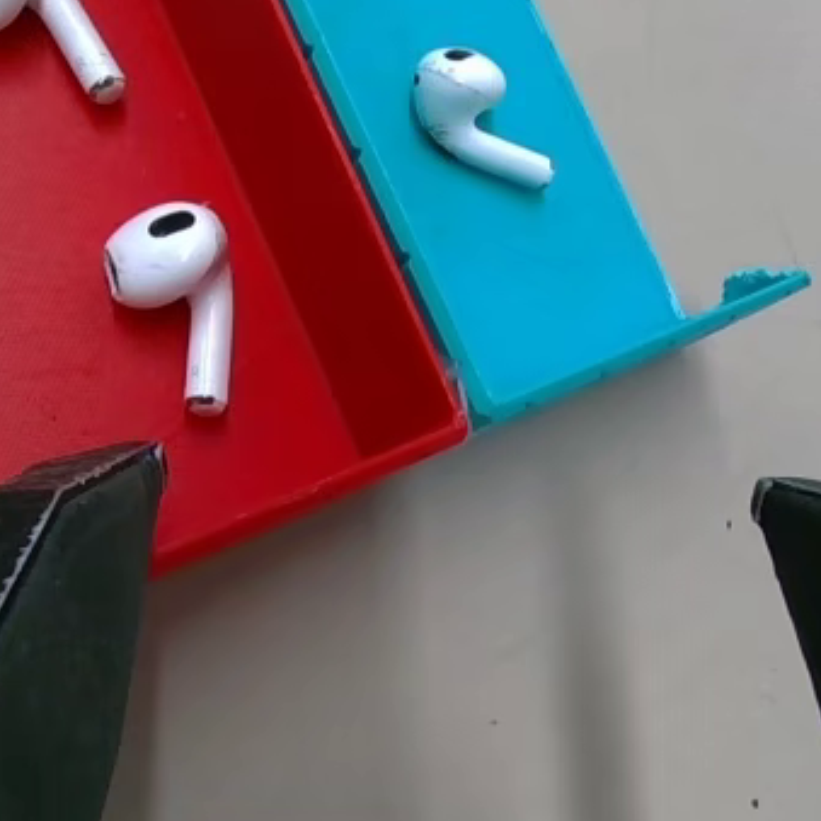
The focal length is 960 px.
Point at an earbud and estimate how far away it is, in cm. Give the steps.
Location: (461, 83)
Edge pixels: (436, 52), (507, 181)
Apparent size = sqrt((507 - 436)^2 + (181 - 52)^2) = 147 px
True size ≈ 2.4 cm
Distance from the camera = focal length * true size / apparent size = 960 * 2.4 / 147 = 15.7 cm
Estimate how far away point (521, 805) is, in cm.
14.3
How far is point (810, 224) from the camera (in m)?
0.202
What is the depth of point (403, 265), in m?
0.125
